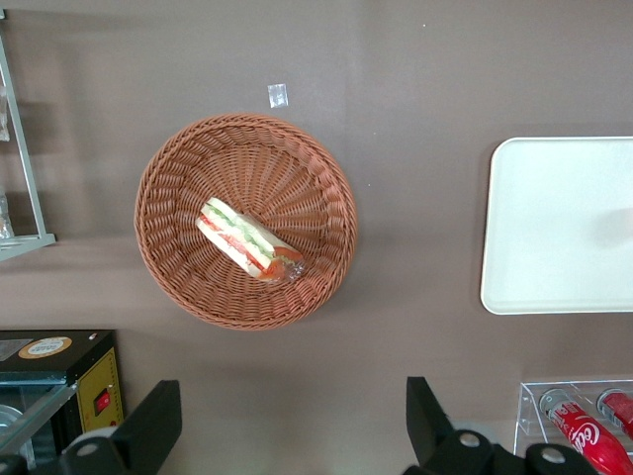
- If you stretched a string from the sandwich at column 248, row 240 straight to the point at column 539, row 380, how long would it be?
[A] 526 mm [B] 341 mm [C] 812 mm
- [A] 526 mm
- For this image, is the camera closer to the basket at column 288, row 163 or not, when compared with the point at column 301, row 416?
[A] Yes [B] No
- [A] Yes
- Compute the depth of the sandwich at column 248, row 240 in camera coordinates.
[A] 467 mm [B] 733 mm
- [A] 467 mm
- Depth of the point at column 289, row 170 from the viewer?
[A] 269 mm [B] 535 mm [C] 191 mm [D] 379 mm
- [B] 535 mm
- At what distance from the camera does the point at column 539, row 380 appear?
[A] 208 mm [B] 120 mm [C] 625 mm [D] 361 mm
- [C] 625 mm
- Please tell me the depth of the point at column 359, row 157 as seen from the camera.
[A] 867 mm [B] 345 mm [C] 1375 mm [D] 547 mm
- [D] 547 mm
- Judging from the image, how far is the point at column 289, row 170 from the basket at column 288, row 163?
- 10 mm
